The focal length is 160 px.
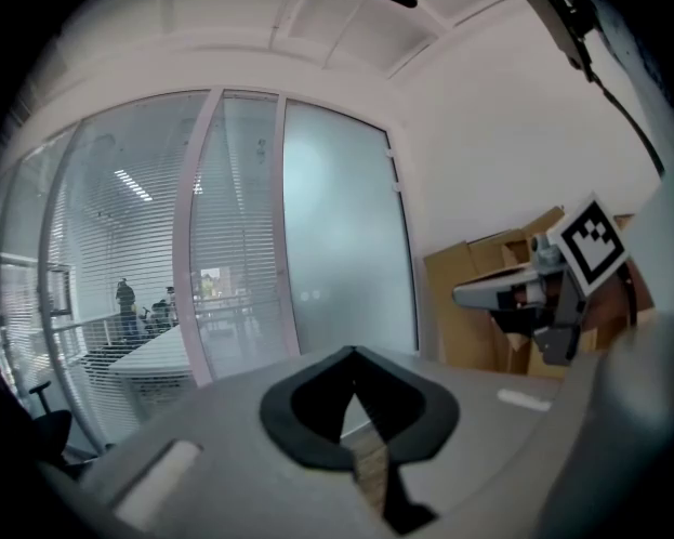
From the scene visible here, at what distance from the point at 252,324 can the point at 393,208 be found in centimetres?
107.7

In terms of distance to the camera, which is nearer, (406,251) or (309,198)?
(309,198)

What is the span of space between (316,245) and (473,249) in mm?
851

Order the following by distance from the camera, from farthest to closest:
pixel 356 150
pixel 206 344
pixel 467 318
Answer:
pixel 356 150 > pixel 467 318 > pixel 206 344

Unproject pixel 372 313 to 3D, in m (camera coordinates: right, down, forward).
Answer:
(0.206, 0.256, 0.913)

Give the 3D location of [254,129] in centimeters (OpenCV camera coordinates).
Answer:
(-44.2, -73.1, 64.6)

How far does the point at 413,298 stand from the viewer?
3.522 feet

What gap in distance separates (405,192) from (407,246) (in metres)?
0.41

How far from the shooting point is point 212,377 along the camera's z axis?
51.9 centimetres

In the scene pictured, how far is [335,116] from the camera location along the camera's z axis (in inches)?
35.17

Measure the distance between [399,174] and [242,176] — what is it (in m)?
1.05

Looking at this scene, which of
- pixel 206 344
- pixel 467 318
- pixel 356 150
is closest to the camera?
pixel 206 344

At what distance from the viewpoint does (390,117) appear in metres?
1.11

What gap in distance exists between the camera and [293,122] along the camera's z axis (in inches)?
29.92

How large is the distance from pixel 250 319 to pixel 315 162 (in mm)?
861

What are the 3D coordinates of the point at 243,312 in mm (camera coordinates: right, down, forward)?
(-386, 177, 619)

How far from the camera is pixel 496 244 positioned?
593 mm

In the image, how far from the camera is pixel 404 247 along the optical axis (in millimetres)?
1066

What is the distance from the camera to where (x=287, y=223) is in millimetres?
735

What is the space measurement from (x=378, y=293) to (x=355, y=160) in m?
0.86

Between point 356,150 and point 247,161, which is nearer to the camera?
point 247,161

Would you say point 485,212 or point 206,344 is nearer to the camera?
point 206,344

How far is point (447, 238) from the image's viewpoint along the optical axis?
99.4cm
